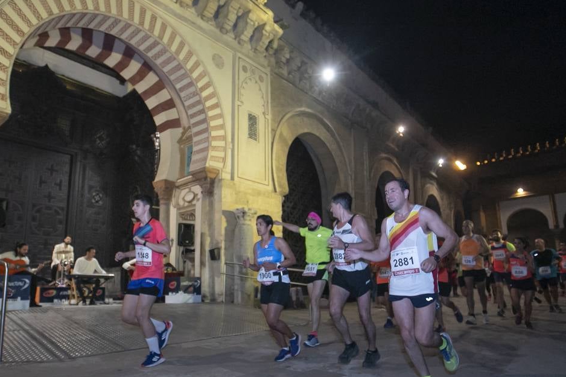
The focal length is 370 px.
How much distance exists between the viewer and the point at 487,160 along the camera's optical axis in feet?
102

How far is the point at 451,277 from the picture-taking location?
8723 millimetres

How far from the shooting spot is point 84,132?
14167 mm

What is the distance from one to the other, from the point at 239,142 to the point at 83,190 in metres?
6.90

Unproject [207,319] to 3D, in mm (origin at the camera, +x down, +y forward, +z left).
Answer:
(2517, 6870, 1444)

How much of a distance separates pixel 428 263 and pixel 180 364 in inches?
112

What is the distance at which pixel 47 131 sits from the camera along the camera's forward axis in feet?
42.8

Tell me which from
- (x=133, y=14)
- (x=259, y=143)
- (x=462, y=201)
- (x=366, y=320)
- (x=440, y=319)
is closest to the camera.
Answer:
(x=366, y=320)

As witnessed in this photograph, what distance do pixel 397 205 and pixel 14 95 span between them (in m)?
13.8

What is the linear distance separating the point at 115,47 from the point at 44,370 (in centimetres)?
903

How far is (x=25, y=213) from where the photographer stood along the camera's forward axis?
1194 centimetres

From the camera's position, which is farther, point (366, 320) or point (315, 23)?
point (315, 23)

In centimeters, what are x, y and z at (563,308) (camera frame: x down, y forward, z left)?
(320, 1007, -736)

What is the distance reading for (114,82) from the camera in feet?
52.7

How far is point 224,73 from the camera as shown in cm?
1109

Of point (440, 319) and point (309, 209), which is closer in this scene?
point (440, 319)

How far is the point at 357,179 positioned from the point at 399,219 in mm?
13061

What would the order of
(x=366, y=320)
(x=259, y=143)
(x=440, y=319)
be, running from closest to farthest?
(x=366, y=320), (x=440, y=319), (x=259, y=143)

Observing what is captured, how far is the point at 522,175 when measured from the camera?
29416 millimetres

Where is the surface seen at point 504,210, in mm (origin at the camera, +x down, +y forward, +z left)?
(1837, 29911, -17030)

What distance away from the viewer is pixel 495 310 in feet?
31.8

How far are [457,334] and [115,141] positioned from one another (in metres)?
13.9

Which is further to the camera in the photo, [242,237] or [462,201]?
[462,201]
